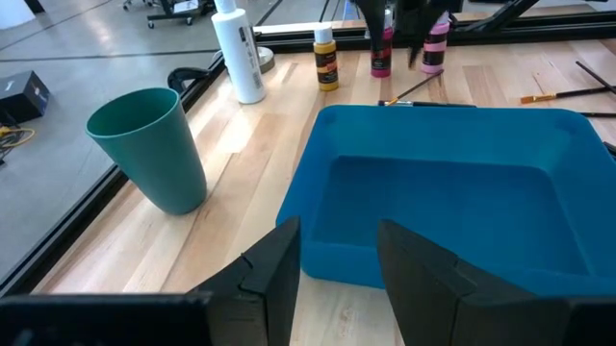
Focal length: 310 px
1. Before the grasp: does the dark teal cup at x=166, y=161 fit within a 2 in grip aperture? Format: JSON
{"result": false}
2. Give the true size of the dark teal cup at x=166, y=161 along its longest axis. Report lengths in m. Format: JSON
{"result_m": 0.131}
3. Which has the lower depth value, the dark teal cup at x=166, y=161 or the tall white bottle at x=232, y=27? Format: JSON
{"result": "dark teal cup"}
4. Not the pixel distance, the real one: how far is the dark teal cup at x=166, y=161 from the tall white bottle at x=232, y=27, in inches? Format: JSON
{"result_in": 9.2}
